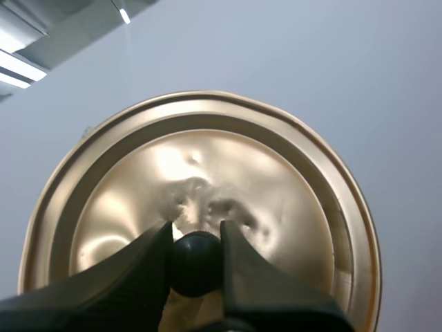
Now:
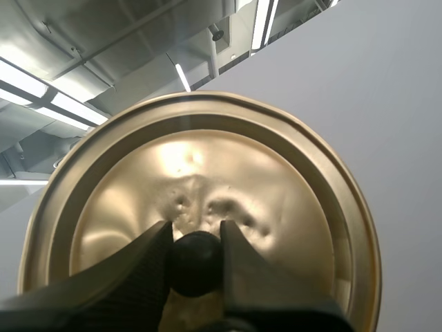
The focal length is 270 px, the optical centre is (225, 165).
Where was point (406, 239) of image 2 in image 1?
hidden
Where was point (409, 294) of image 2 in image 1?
hidden
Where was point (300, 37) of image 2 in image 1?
out of view
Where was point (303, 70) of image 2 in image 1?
out of view
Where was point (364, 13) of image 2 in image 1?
out of view
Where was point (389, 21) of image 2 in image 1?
out of view
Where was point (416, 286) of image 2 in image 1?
hidden
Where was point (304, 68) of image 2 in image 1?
out of view
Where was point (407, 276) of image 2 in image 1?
hidden
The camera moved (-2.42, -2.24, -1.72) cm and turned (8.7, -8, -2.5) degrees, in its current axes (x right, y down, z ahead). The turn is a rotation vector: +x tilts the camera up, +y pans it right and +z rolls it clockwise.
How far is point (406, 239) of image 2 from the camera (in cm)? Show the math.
Match in image 1: hidden, so can't triangulate
Depth by eye ≈ 34.2 cm
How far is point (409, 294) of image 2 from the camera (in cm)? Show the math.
Match in image 1: hidden, so can't triangulate
Depth by eye ≈ 34.0 cm
